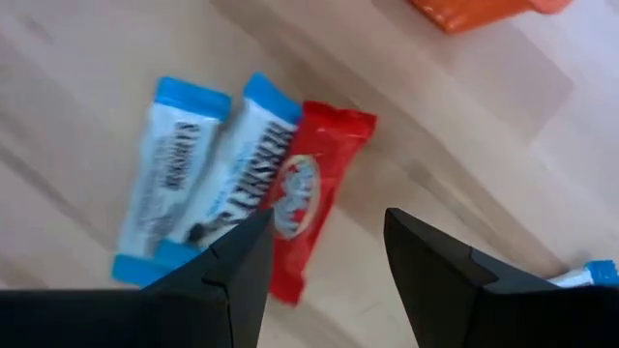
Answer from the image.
- Relative to the camera, is the point at (270, 262) nearer than the point at (541, 86)?
= Yes.
- Relative to the camera, is the point at (499, 168) nearer than the point at (246, 328)?
= No.
- What's the camera depth reading for the point at (559, 211)? (in meters) Digits only.
= 0.164
- What is the depth value of the point at (557, 228)? (in meters) Digits only.
= 0.164
